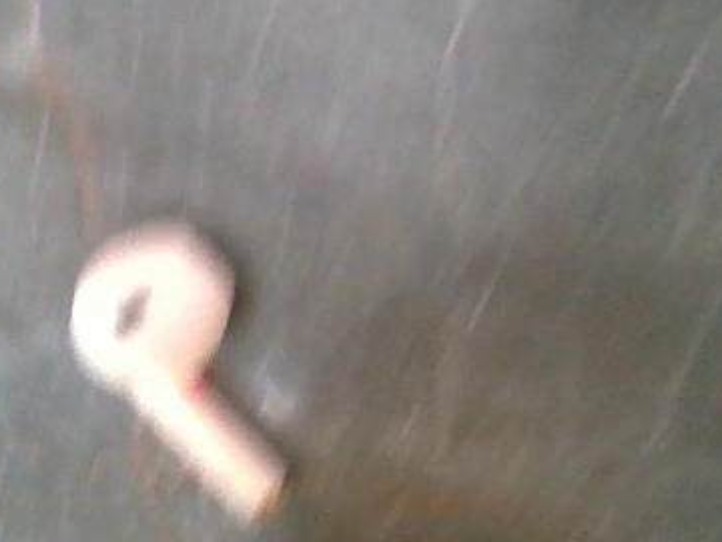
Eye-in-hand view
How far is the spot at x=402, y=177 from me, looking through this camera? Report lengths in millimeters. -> ~77mm.
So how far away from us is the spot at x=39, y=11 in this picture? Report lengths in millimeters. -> ~85mm.
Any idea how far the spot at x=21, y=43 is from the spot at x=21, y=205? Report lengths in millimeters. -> ~19mm.
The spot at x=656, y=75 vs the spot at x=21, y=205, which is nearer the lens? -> The spot at x=656, y=75.
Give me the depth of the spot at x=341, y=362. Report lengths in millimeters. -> ~84mm.
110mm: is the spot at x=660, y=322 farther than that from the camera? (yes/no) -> No.
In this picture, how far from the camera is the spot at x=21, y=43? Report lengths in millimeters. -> ~87mm.
